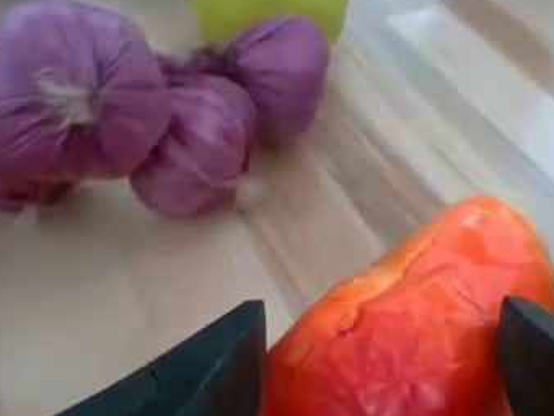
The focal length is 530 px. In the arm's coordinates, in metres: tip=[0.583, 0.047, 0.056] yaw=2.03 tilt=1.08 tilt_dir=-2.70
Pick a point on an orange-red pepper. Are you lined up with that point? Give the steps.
Orange-red pepper: at (396, 364)
Spot straight below the gripper: (382, 322)
Gap right in the picture ≈ 0.001 m
Gap up in the picture ≈ -0.011 m
Picture right, in the arm's axes = (cos(yaw), sin(yaw)) = (cos(2.03), sin(2.03)) = (-0.443, 0.896)
Picture up, in the arm's axes = (-sin(yaw), cos(yaw)) = (-0.896, -0.443)
Move = gap right * picture right + gap up * picture up = 0.001 * (-0.443, 0.896) + (-0.011) * (-0.896, -0.443) = (0.009, 0.006) m
Goal = tip + move = (0.583, 0.047) + (0.009, 0.006) = (0.592, 0.053) m
Length of the move = sqrt(0.009^2 + 0.006^2) = 0.011 m
Lined up (within 0.02 m)? 0.011 < 0.02, so yes
